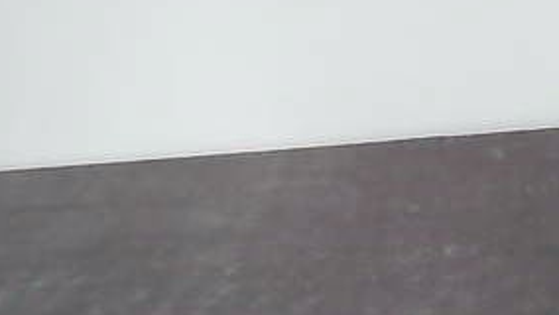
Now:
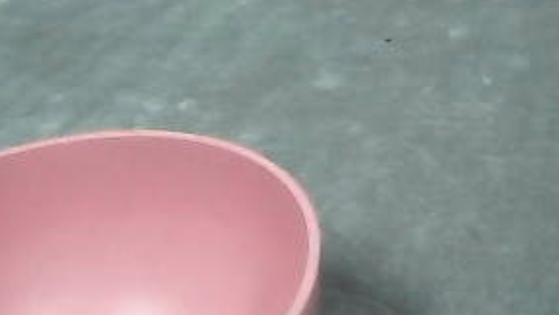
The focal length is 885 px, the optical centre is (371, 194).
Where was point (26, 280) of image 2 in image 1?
out of view
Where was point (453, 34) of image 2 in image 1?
out of view
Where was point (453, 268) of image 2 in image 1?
out of view
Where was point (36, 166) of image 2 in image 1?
out of view
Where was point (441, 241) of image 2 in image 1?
out of view
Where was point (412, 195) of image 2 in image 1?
out of view
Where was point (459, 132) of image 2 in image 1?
out of view
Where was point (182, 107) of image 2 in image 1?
out of view
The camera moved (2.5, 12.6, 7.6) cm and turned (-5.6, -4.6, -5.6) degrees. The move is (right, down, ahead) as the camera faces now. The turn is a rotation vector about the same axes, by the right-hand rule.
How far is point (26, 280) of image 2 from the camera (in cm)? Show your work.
In image 1: out of view, so can't triangulate
Depth by eye ≈ 29.8 cm
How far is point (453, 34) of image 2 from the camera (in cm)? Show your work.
In image 1: out of view, so can't triangulate
Depth by eye ≈ 51.3 cm
